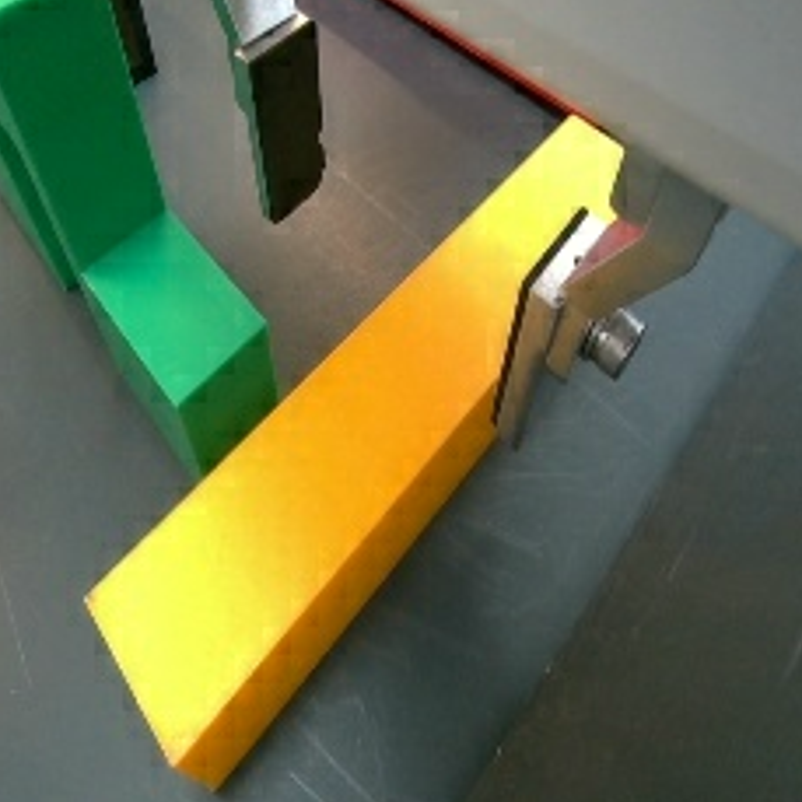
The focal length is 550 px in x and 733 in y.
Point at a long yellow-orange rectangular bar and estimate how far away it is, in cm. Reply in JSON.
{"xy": [215, 618], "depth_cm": 12.2}
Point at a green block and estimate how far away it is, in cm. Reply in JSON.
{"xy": [194, 348], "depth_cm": 14.5}
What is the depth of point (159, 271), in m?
0.157
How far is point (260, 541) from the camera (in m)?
0.130
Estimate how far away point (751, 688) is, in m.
0.110
